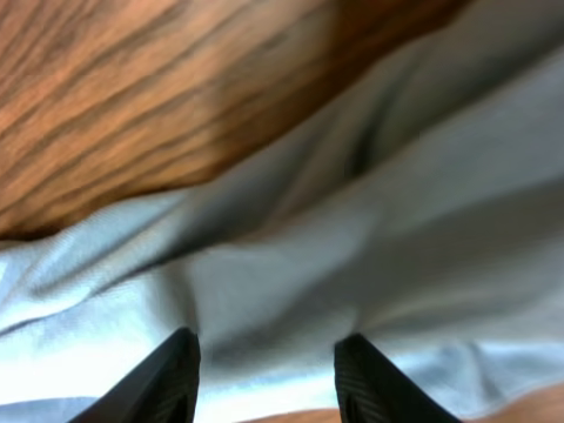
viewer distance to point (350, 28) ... 8.7 cm
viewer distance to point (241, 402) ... 14.9 cm
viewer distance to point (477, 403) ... 14.0 cm
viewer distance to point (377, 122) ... 9.8 cm
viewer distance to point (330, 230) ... 11.0 cm
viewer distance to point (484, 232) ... 10.8 cm
